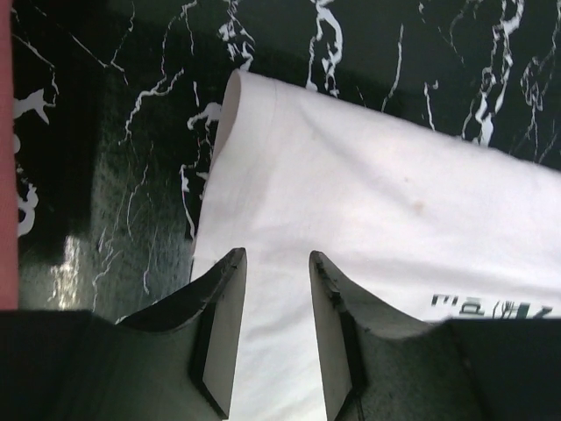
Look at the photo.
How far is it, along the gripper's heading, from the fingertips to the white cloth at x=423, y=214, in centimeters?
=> Something like 8 cm.
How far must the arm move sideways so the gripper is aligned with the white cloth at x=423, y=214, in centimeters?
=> 10 cm to the right to line up with the white cloth at x=423, y=214.
